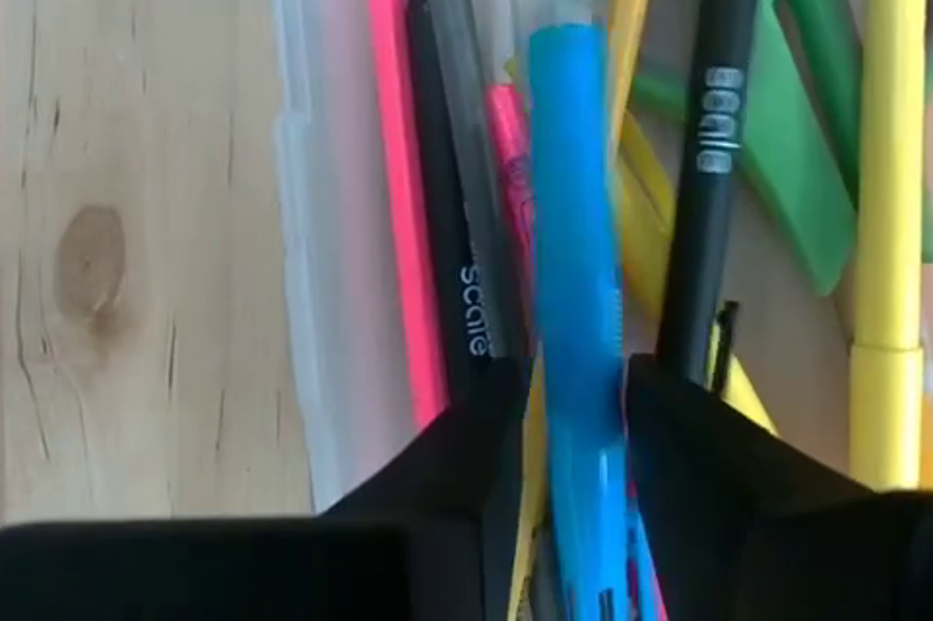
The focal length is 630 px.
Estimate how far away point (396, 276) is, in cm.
13.8
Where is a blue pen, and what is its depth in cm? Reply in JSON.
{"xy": [579, 274], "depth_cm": 9.9}
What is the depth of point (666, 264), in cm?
12.0
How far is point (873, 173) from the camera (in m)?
0.111
